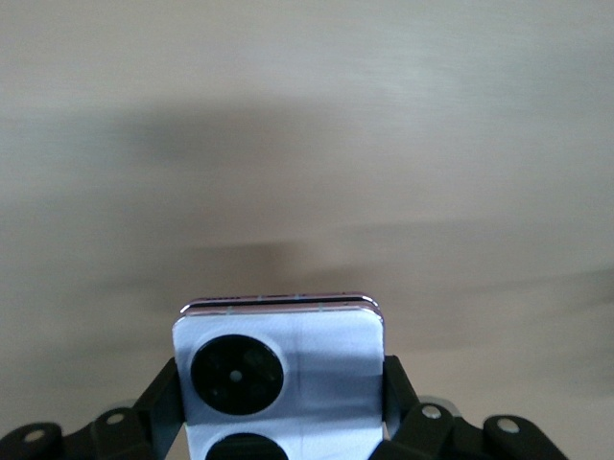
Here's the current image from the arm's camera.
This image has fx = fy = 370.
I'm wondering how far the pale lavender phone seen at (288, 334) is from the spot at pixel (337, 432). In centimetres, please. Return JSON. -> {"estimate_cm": 4}
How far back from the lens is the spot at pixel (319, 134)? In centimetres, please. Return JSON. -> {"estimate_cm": 20}
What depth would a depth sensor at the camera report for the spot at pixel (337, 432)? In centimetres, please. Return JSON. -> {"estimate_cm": 13}
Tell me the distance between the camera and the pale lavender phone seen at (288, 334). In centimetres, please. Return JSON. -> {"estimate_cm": 12}
